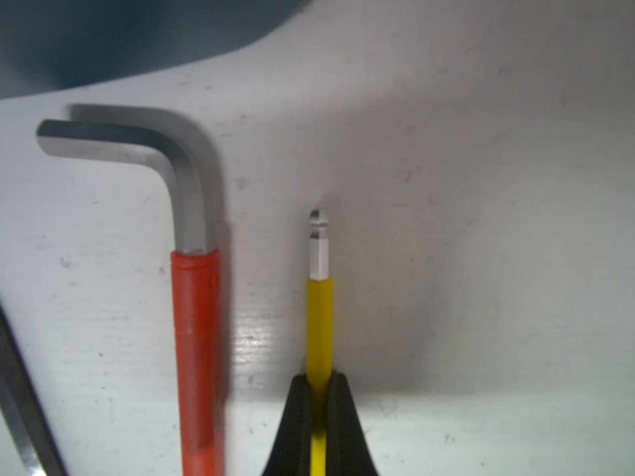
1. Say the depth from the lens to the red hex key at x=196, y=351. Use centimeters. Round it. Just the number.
8
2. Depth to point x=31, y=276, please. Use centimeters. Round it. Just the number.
8
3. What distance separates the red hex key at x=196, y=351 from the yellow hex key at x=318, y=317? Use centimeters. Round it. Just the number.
4
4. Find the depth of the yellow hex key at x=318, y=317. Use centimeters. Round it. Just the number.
8
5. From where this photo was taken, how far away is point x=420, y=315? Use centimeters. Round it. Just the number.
8
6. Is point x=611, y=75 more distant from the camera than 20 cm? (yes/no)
no
